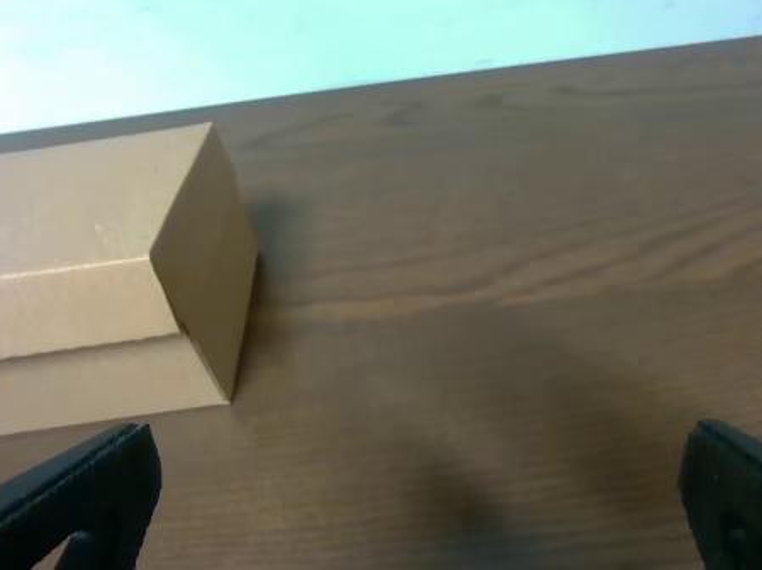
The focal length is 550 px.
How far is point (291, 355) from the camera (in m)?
0.318
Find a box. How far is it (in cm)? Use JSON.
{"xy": [68, 250], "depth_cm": 23.4}
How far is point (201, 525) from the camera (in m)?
0.247
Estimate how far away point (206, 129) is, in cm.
32.0
